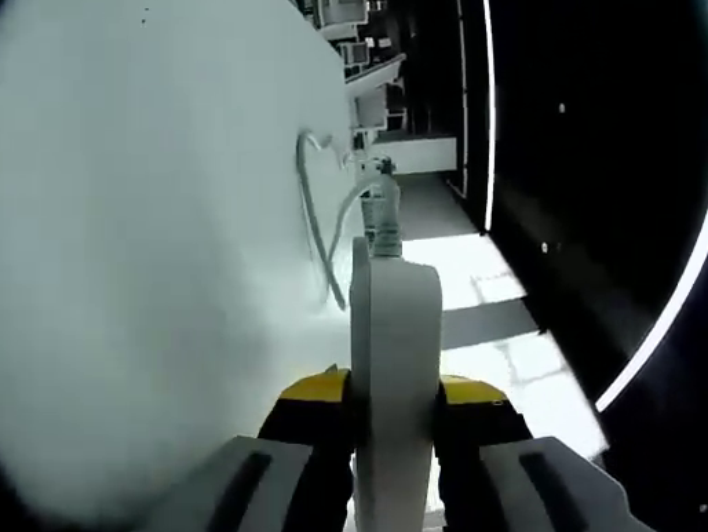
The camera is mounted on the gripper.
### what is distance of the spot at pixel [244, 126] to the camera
Maybe 0.137 m.

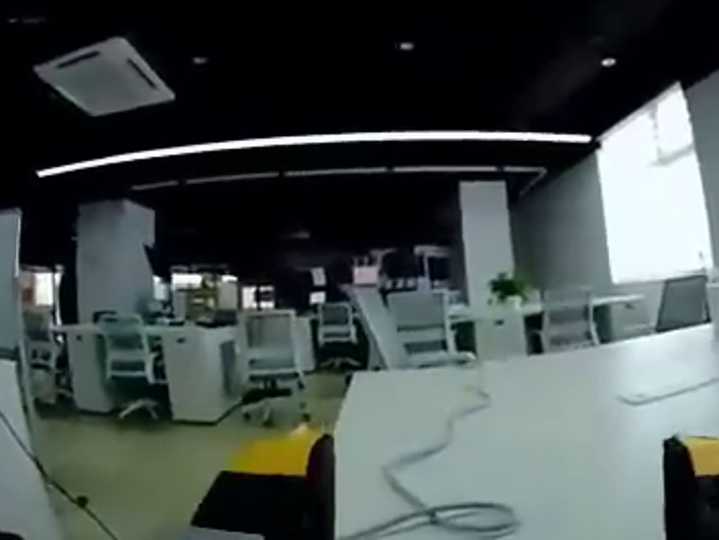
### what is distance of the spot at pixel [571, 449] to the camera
Maybe 0.422 m.

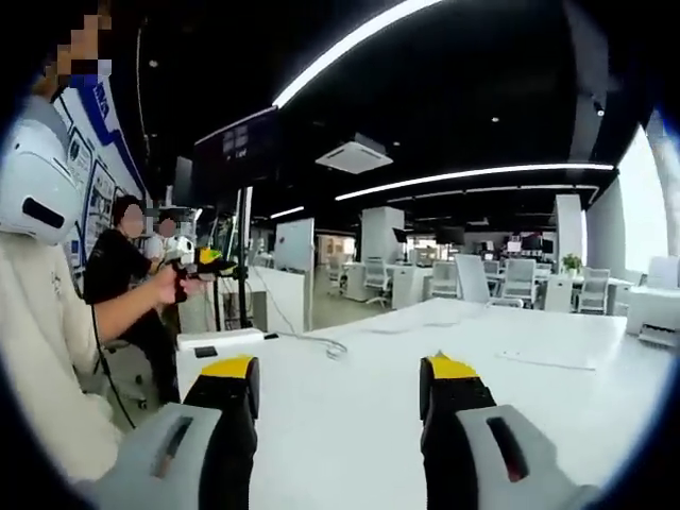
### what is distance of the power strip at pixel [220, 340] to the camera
Maybe 0.449 m.

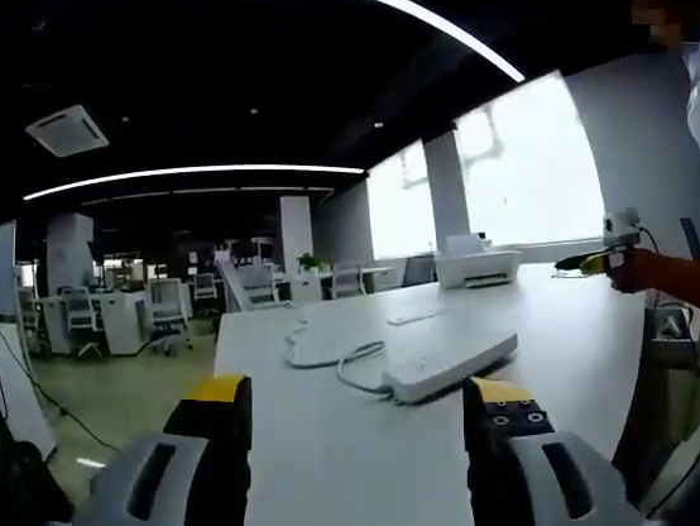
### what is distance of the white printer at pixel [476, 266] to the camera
Maybe 1.198 m.

